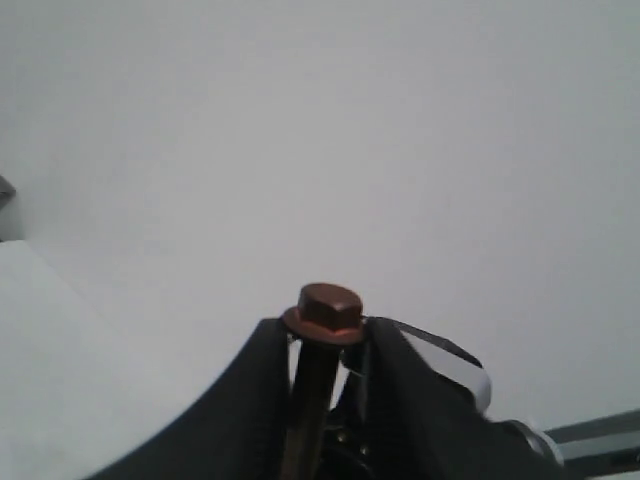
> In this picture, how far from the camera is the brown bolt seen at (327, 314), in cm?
~10.8 cm.
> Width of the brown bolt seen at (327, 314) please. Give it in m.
~0.015 m.
